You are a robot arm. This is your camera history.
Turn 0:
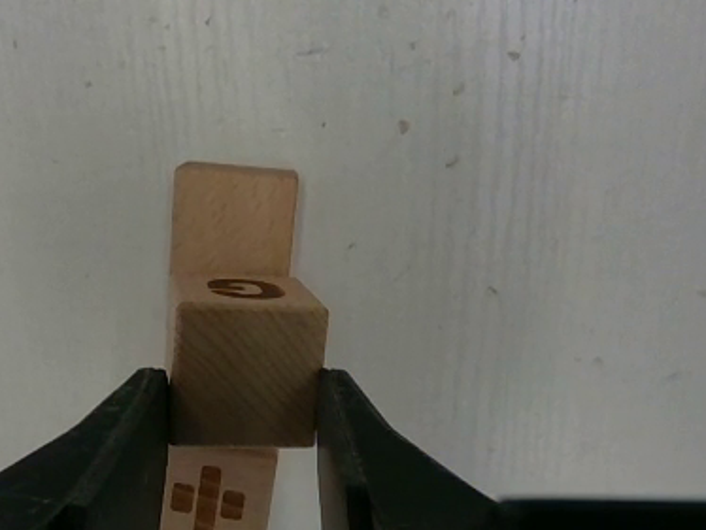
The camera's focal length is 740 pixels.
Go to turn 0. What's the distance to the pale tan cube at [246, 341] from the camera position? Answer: Roughly 13.9 cm.
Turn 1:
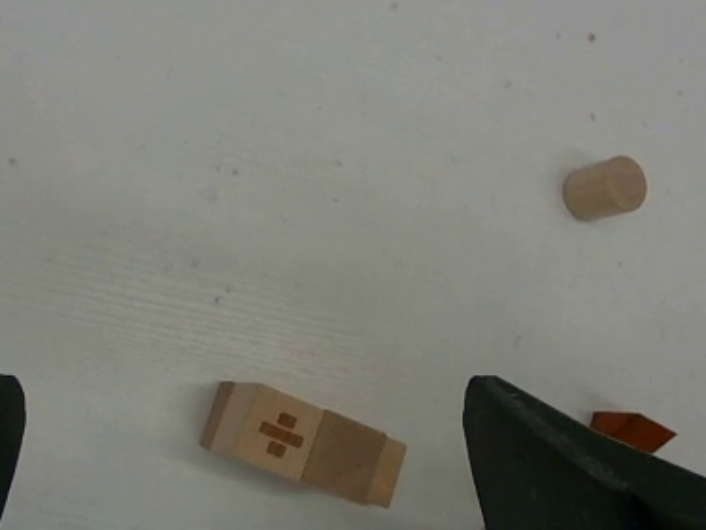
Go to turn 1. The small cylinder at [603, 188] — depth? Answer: Roughly 39.9 cm.
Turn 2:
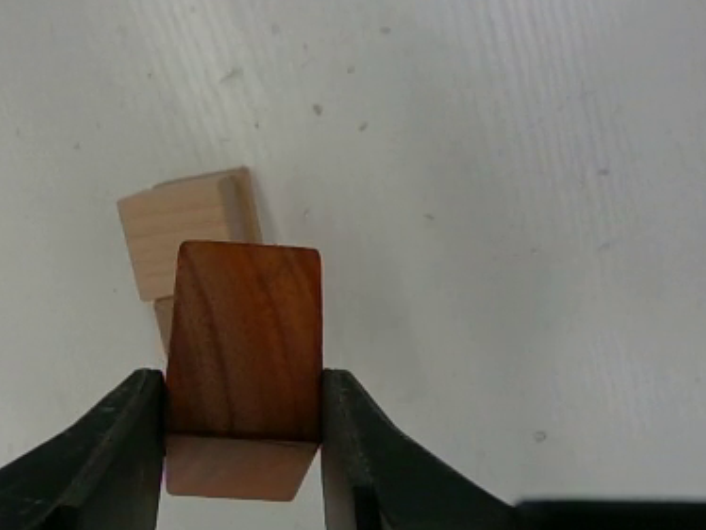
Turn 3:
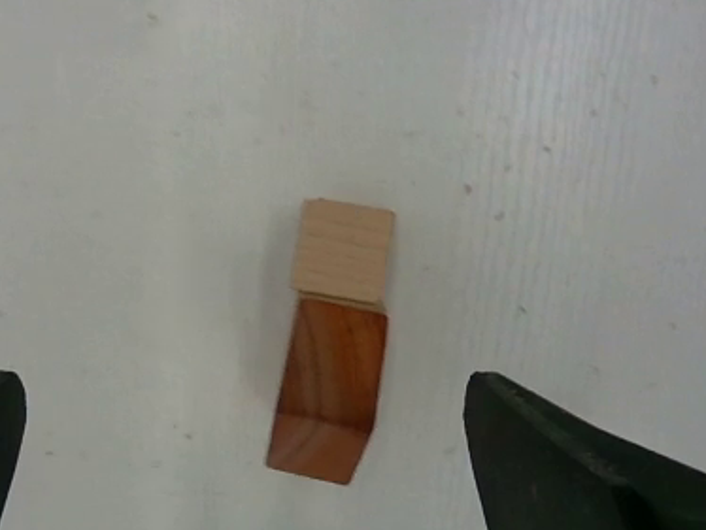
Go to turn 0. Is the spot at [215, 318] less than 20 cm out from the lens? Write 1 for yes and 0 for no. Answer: 1
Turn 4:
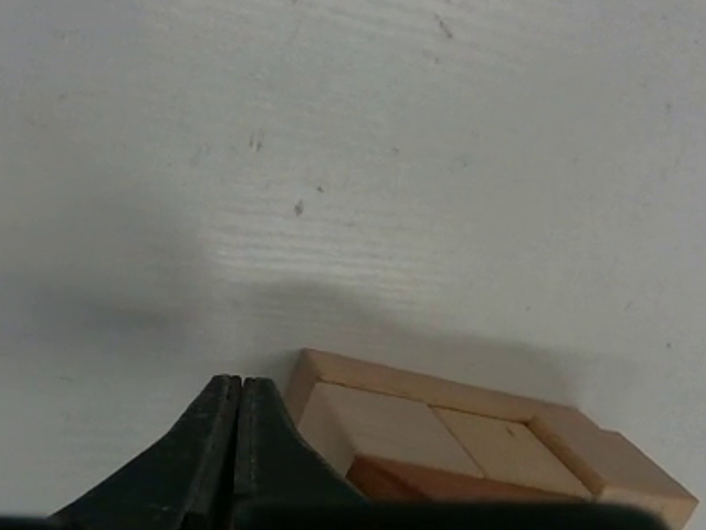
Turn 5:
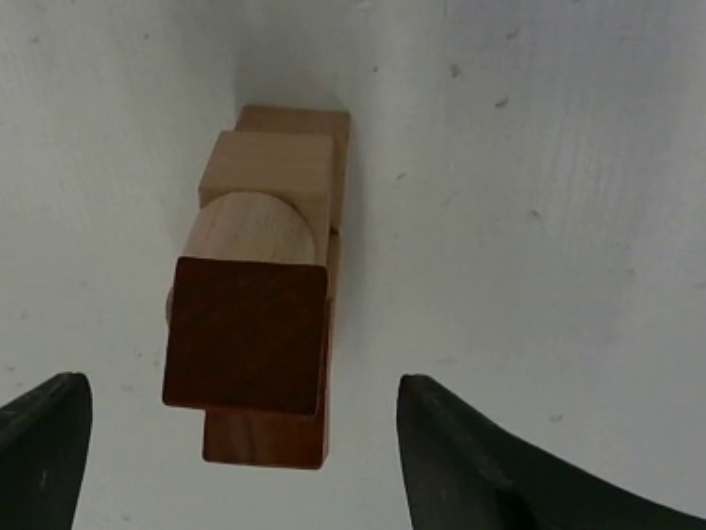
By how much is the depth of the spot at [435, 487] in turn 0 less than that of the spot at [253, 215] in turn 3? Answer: 20.0 cm.
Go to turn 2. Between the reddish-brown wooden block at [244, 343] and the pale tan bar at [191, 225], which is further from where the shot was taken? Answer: The pale tan bar.
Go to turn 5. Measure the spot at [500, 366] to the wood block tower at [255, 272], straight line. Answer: Roughly 14.0 cm.
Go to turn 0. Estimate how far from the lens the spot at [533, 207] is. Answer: Roughly 20.2 cm.
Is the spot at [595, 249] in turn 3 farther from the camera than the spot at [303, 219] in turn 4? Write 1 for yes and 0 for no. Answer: 1
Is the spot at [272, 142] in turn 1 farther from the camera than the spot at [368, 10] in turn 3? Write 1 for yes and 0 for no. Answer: 1
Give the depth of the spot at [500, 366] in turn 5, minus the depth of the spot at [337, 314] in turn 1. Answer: -8.5 cm.
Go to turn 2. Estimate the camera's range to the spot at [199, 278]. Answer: Roughly 15.5 cm.
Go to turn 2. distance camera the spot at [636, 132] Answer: Roughly 24.8 cm.
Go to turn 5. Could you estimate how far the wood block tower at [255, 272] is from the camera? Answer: Roughly 14.5 cm.
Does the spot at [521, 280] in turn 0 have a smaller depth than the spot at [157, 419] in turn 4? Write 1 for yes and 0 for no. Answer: 0
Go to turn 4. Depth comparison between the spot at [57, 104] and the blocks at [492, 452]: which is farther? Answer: The blocks at [492, 452].
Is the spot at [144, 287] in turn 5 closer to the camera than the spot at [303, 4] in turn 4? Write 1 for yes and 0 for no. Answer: 0
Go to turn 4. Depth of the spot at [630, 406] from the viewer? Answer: Roughly 22.7 cm.
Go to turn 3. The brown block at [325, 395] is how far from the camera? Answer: Roughly 24.6 cm.
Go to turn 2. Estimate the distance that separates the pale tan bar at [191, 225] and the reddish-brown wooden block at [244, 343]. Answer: Roughly 6.5 cm.
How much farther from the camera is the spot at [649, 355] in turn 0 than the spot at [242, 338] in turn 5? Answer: 6.9 cm.
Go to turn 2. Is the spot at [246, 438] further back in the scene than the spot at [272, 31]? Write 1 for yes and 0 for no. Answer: 0
